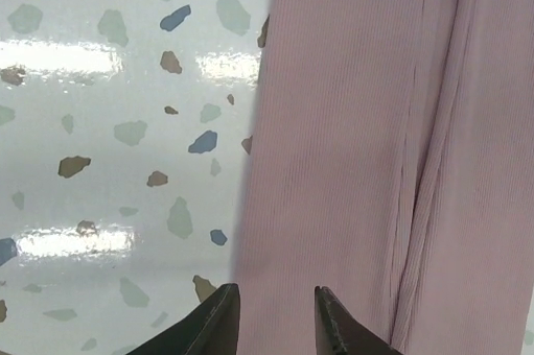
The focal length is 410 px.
left or right for the pink cloth located at (x=415, y=92)
A) left B) right
B) right
How much approach distance remains between the fingertips and the pink cloth located at (x=415, y=92)?
A) 6cm B) 24cm C) 12cm D) 3cm
C) 12cm
